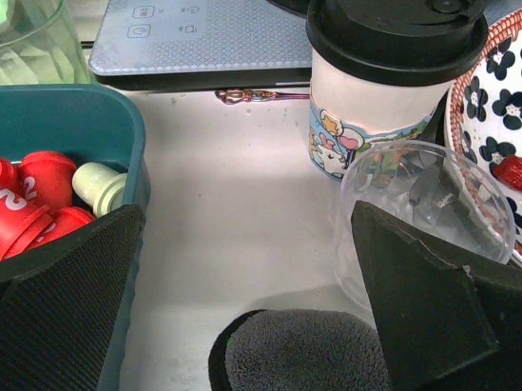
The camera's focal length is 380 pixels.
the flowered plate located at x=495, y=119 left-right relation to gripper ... right
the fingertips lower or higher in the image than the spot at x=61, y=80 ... lower
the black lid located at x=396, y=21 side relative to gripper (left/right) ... right
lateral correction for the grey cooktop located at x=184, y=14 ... left
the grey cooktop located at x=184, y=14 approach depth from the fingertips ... 8.2 inches
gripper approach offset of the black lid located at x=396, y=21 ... 2.9 inches
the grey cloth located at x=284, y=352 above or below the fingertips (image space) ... below
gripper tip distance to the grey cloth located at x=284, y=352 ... 2.7 inches
